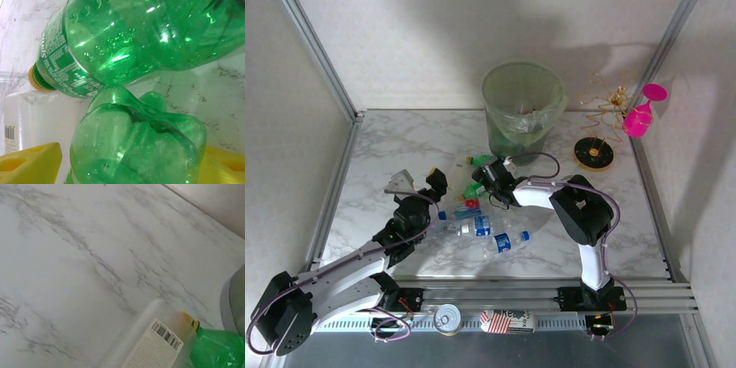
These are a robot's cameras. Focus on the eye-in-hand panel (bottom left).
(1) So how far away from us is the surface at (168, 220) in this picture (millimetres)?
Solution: 526mm
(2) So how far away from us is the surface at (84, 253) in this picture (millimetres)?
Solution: 400mm
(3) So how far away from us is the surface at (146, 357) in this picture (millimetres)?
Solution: 286mm
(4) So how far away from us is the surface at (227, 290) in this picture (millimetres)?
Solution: 472mm
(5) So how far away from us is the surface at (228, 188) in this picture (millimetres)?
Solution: 566mm
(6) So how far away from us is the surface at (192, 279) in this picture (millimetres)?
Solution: 471mm
